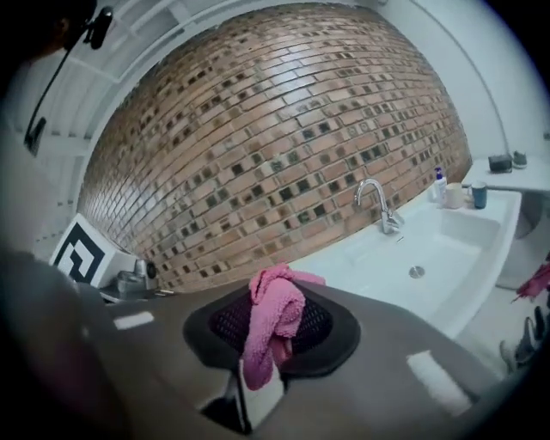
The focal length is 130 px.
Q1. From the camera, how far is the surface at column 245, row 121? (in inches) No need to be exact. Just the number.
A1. 18

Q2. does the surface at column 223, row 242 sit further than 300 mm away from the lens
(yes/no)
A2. yes

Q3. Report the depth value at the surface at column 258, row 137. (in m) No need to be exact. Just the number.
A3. 0.46

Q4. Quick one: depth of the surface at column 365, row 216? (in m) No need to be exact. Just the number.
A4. 0.51

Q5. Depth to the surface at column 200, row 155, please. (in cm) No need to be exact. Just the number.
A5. 48

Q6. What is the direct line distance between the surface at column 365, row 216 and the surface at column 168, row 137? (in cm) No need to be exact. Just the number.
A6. 101

